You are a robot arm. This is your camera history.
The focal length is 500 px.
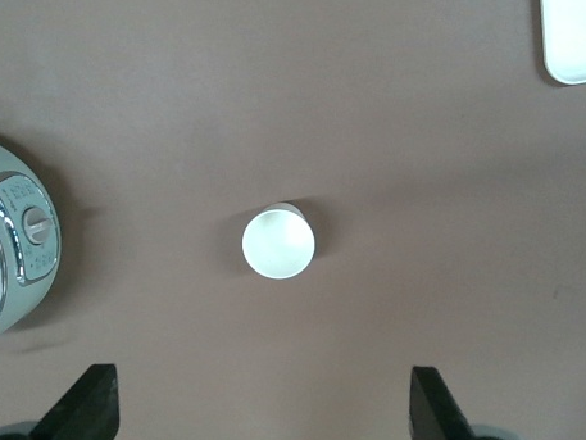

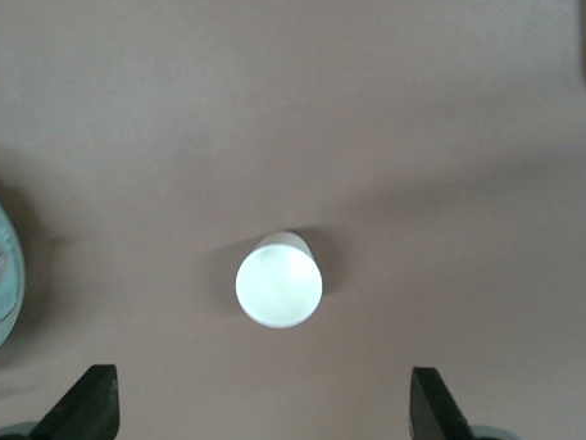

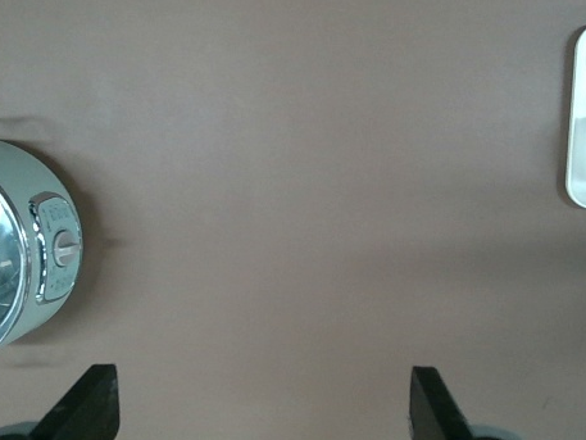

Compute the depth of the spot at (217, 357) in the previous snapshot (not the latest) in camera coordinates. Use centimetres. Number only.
55.5
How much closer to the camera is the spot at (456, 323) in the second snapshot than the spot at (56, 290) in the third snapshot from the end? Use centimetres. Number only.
9.8
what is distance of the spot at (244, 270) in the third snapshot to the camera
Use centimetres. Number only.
63.2
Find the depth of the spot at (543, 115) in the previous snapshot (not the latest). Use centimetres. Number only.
48.6
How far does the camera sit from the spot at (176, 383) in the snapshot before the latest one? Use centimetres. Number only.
56.4
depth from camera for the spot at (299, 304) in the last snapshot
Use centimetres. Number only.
63.6
